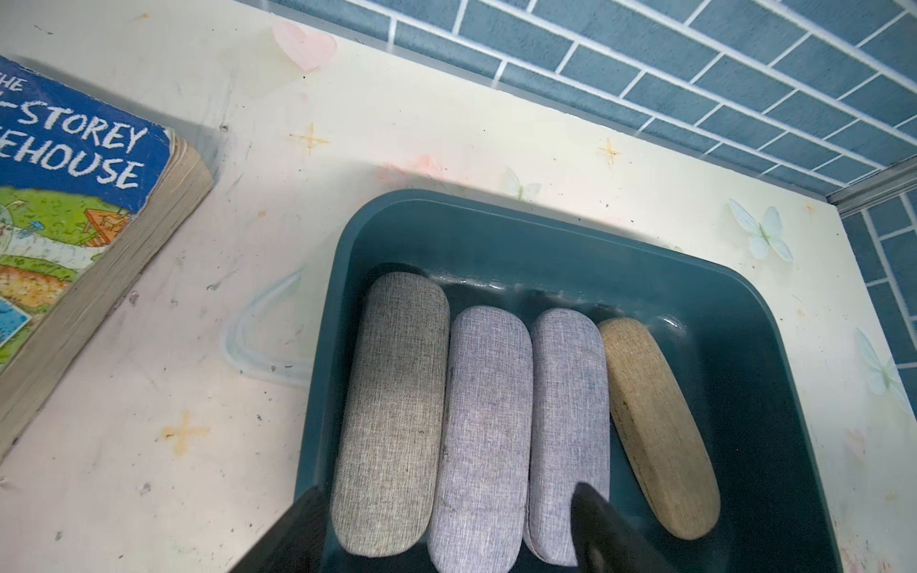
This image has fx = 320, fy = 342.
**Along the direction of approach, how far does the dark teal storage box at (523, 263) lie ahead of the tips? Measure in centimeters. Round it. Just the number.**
18

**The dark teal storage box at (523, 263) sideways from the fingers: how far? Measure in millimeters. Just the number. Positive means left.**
-59

